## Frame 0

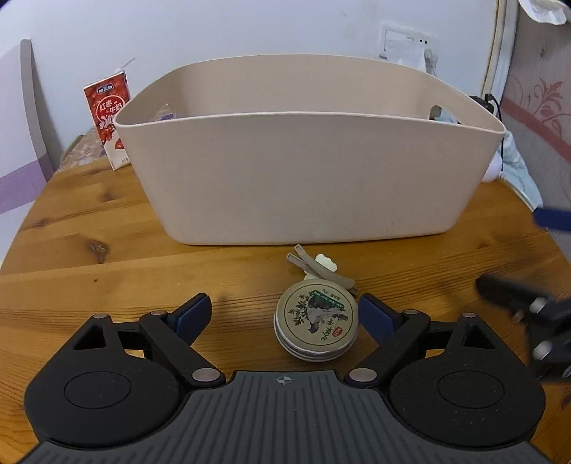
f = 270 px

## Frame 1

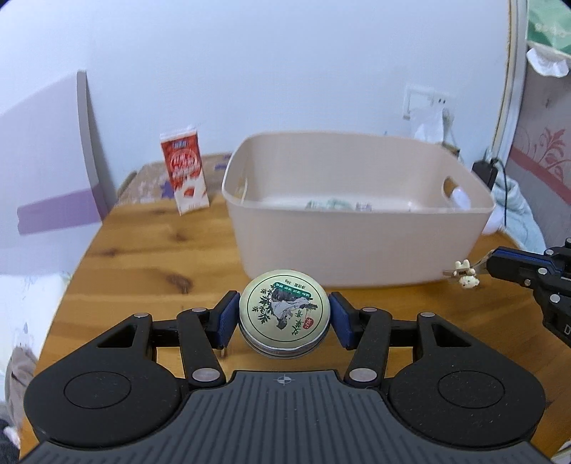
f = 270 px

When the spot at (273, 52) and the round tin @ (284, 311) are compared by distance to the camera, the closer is the round tin @ (284, 311).
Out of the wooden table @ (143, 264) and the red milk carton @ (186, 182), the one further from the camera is the red milk carton.
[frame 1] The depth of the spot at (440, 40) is 48.0 cm.
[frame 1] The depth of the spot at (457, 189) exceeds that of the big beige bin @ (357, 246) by 9.5 cm.
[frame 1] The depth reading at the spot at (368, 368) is 6.4 cm.
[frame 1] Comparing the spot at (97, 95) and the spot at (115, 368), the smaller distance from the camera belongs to the spot at (115, 368).
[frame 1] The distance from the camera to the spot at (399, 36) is 48.2 cm.
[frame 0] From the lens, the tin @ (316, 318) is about 15.8 cm away.
